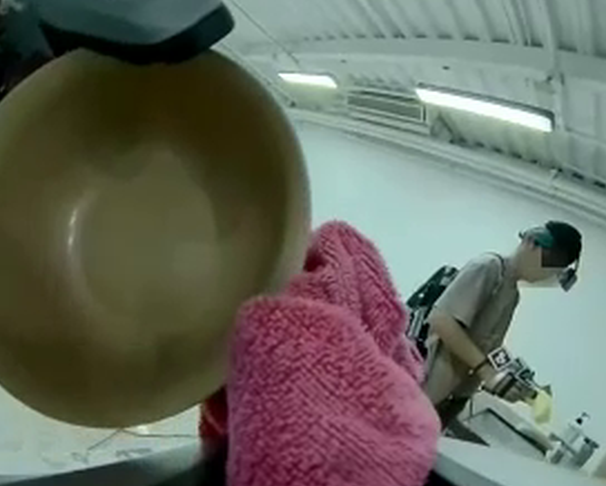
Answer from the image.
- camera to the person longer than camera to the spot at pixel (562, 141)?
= no
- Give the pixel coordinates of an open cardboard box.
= no open cardboard box visible
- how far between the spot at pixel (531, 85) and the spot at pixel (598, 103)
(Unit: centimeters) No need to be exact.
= 54
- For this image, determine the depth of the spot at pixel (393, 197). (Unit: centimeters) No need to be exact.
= 403
